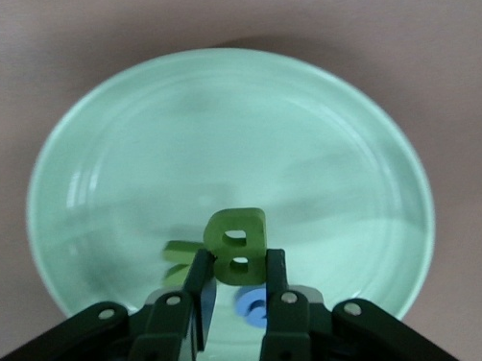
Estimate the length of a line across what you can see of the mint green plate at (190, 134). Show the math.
Physical size ≈ 18.2 cm
Edge pixels: (31, 180), (427, 184)
Apparent size = √((427 − 31)² + (184 − 180)²) = 396 px
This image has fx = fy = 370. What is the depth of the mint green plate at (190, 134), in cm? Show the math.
Distance from the camera = focal length × physical size ÷ apparent size = 370 × 18.2 ÷ 396 = 17.0 cm
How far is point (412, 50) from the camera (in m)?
0.17
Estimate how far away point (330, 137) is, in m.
0.18
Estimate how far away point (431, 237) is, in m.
0.18
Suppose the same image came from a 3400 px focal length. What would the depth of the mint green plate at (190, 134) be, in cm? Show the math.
Distance from the camera = focal length × physical size ÷ apparent size = 3400 × 18.2 ÷ 396 = 156.3 cm
